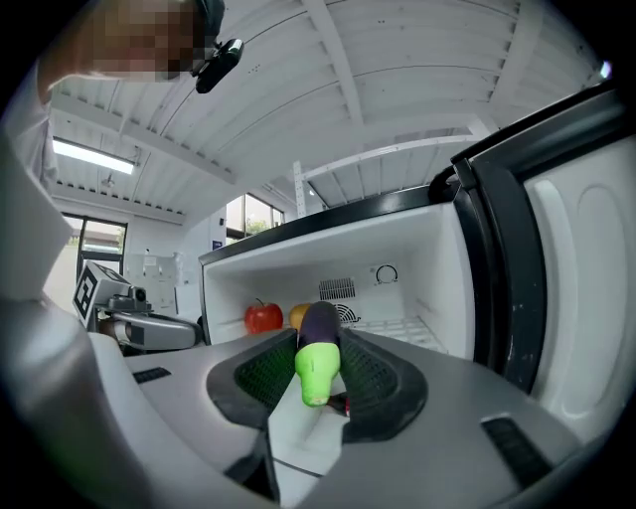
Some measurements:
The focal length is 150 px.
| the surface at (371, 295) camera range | 31.8 cm. |
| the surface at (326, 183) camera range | 102.1 cm. |
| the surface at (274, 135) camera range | 147.3 cm. |
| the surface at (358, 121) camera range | 122.2 cm. |
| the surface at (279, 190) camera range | 522.4 cm. |
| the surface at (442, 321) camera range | 13.7 cm. |
